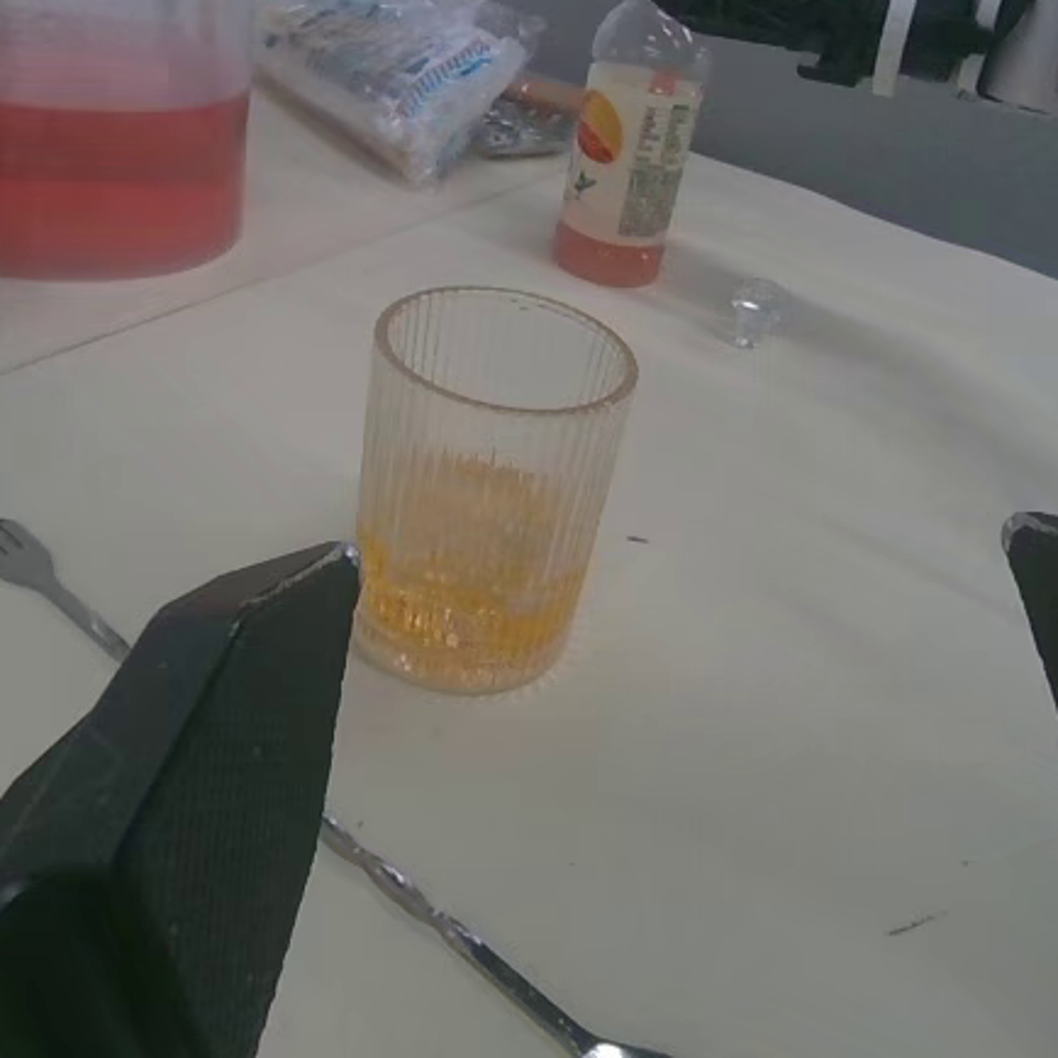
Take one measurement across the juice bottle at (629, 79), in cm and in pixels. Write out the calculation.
Physical size ~ 5.8 cm
Endpoints: (591, 72), (701, 94)
Size in the image = sqrt((701 - 591)**2 + (94 - 72)**2) = 112 px
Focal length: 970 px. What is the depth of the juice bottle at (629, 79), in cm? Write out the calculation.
Depth = focal length * physical size / size in the image = 970 * 5.8 / 112 = 50.2 cm
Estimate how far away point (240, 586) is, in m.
0.081
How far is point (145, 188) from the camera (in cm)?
40.8
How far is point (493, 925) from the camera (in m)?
0.213
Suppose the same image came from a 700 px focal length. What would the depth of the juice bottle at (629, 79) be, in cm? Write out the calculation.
Depth = focal length * physical size / size in the image = 700 * 5.8 / 112 = 36.2 cm
